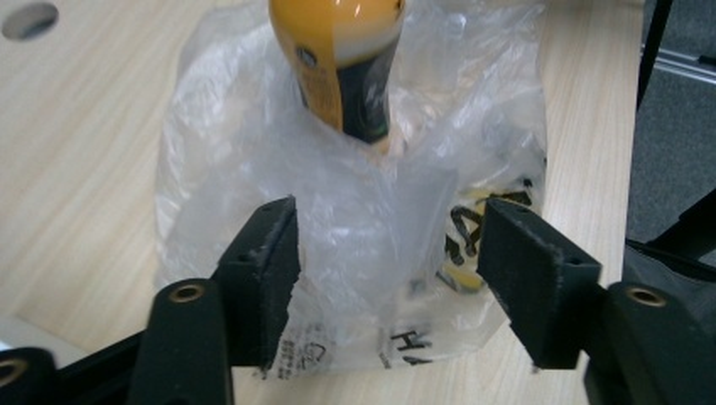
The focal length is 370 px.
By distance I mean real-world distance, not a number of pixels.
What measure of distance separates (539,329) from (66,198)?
1.006 feet

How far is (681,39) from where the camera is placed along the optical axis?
44.41 inches

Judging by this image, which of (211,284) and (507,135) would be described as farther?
(507,135)

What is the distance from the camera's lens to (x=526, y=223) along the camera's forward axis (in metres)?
0.085

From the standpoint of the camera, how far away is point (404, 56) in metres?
0.271

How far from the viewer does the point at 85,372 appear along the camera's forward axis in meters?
0.060

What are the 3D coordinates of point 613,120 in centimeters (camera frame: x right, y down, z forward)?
(19.4, -6.2, 27.6)

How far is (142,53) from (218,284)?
325mm

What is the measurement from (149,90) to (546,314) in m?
0.325

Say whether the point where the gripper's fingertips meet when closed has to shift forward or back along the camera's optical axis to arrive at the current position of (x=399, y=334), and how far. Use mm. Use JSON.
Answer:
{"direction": "forward", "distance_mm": 81}

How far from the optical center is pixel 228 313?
72 millimetres

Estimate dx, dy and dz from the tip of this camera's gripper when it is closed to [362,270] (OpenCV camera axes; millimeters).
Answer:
(-8, 28, 75)

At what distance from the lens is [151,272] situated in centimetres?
23.5

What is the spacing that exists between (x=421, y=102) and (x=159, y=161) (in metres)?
0.178

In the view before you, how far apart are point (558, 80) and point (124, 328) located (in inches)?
14.05

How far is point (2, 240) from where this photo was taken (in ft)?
0.808

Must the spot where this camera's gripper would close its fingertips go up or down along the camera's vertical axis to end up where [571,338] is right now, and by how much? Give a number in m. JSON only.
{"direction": "down", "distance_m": 0.020}

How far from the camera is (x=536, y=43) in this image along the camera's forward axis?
260 millimetres

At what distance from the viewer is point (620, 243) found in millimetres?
238

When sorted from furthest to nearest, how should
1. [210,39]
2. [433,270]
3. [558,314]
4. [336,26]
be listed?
[210,39]
[433,270]
[336,26]
[558,314]

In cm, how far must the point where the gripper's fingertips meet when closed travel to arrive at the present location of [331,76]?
8.6

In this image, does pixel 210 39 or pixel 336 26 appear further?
pixel 210 39

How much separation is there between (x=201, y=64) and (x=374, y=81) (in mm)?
134

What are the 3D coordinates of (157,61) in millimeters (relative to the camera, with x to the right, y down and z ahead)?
(-170, -120, 309)

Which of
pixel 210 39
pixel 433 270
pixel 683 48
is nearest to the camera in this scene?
pixel 433 270

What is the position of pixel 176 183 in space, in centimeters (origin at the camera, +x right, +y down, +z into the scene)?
(-11.2, -1.2, 22.6)

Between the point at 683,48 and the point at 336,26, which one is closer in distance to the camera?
the point at 336,26
